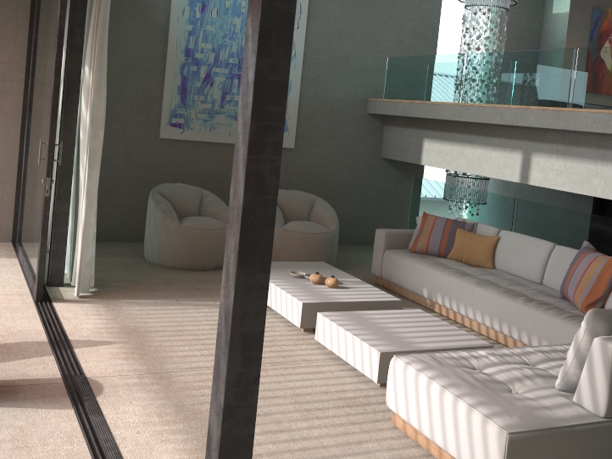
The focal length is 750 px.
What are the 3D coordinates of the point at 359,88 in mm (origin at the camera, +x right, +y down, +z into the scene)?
(707, -1849, 9714)

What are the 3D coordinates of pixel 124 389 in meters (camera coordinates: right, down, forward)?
(-1.04, 0.91, 4.46)

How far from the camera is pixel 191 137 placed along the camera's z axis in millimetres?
8847

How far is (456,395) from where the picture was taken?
3.75 m

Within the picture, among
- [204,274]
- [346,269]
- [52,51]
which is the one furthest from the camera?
[346,269]

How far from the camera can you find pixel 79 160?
6.49m

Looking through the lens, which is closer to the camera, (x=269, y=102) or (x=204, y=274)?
(x=269, y=102)

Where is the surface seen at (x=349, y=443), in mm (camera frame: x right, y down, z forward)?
(229, 1105, 4033)

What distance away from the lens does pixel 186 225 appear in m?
7.60

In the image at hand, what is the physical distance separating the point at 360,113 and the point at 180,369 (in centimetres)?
568

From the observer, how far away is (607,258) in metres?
5.66

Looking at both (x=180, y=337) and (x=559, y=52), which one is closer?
(x=180, y=337)

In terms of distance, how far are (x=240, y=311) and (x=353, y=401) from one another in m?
2.31

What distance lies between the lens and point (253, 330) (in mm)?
2518

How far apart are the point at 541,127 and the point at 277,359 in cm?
343

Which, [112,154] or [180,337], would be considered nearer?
[180,337]

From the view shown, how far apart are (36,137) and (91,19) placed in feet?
4.15

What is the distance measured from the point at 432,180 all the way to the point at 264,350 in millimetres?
5092

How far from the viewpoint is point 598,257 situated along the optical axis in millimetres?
5729

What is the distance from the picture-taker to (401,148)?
958cm

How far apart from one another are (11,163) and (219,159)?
2329 mm

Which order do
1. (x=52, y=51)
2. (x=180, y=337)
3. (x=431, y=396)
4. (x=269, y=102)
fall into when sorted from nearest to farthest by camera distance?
1. (x=269, y=102)
2. (x=431, y=396)
3. (x=180, y=337)
4. (x=52, y=51)

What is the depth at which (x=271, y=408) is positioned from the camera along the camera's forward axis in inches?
173
